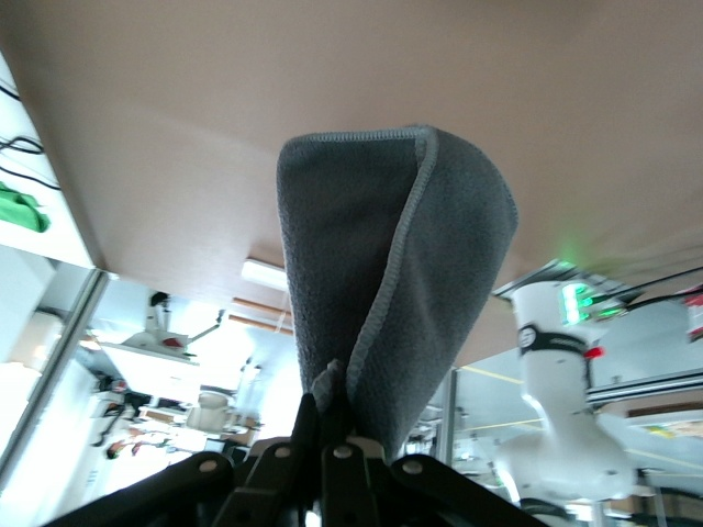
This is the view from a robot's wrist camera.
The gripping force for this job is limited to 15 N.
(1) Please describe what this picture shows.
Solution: A black gripper holds a folded grey cloth in a brightly lit workspace, with a white robotic arm bearing a glowing green light to the right and further equipment in the background.
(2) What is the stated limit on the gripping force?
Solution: 15 N
(3) At what distance from the camera does the surface at x=234, y=97 appear in cm?
Solution: 57.5
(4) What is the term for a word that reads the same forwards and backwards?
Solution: Such a word is called a palindrome.
(5) In terms of depth, which comes first from the camera: the surface at x=624, y=486 or the surface at x=368, y=461?
Solution: surface at x=368, y=461
(6) What's the camera's distance to the surface at x=577, y=392 in cm?
Solution: 78.1
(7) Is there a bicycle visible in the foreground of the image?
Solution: No, there is not.
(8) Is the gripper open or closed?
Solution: The gripper is closed on the item it is holding.
(9) What's the distance from my viewpoint to the towel at x=385, y=296 in cm?
Solution: 16.2
